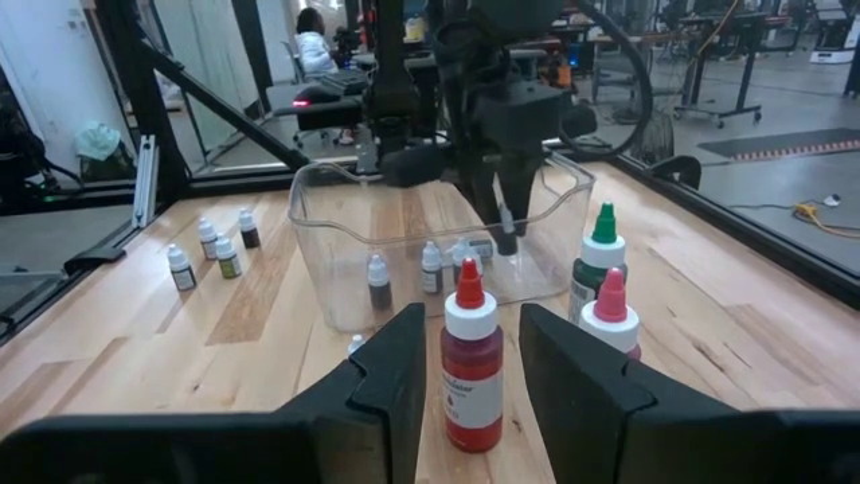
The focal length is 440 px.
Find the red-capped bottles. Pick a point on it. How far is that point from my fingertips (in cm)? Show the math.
Where the fingertips would meet: pixel (473, 318), depth ≈ 10.9 cm
Red-capped bottles: pixel (470, 362), depth ≈ 22.5 cm
Ahead = object depth - fingertip depth = 22.5 - 10.9 = 11.6 cm
Right of the fingertips ≈ 1.0 cm
Down from the fingertips ≈ 4.3 cm
Total distance = sqrt(ahead^2 + right^2 + down^2) = sqrt(11.6^2 + 1.0^2 + 4.3^2) = 12.4 cm
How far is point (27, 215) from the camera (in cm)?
68.7
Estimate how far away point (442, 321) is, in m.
0.374
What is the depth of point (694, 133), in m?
3.254
